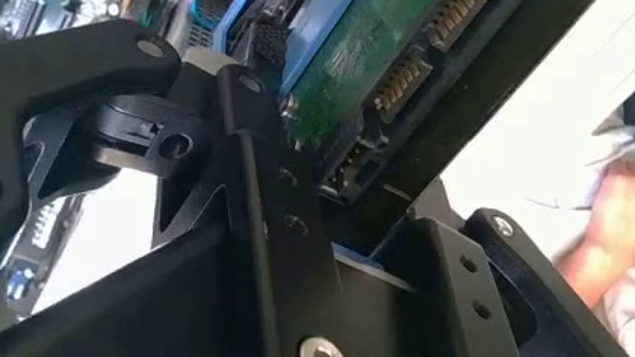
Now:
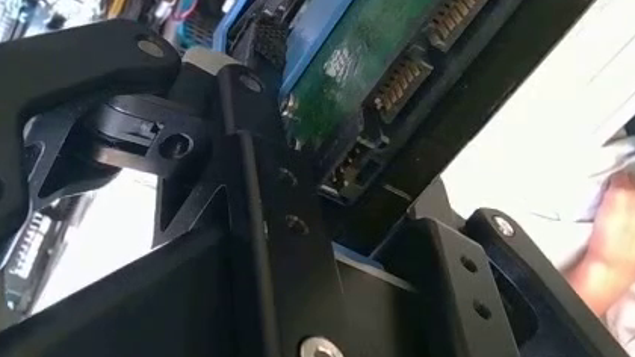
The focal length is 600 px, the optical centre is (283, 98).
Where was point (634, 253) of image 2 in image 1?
[631, 238]
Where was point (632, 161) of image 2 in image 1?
[629, 149]
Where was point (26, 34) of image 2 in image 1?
[45, 16]
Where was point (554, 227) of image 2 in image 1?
[552, 216]
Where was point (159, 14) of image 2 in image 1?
out of view
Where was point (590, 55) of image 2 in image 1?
[584, 39]
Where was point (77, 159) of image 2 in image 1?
on the gripper
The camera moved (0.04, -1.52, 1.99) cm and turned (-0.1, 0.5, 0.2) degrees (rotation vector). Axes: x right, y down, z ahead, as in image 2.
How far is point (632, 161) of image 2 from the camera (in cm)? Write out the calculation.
Same point in image 1: (629, 149)
Lens distortion: small
Without the rotation = (629, 149) rotated by (0.1, -0.5, -0.2) degrees = (622, 147)
Shift in y = 147 − 161 = -14 px
Pixels from centre = 147 − 98 = 49 px
Depth = (focal length × move down − pixels from centre × move ahead) / shift = (600 × (-1.52) − 49 × 1.99) / (-14) = (-912 − 97.51) / (-14) = -1009.51 / (-14) = 72.1 cm
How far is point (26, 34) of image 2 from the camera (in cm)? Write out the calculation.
Same point in image 1: (45, 16)
Lens distortion: small
Without the rotation = (45, 16) rotated by (0.1, -0.5, -0.2) degrees = (39, 15)
Shift in y = 15 − 34 = -19 px
Pixels from centre = 15 − 98 = -83 px
Depth = (focal length × move down − pixels from centre × move ahead) / shift = (600 × (-1.52) − (-83) × 1.99) / (-19) = (-912 − (-165.17)) / (-19) = -746.83 / (-19) = 39.3 cm
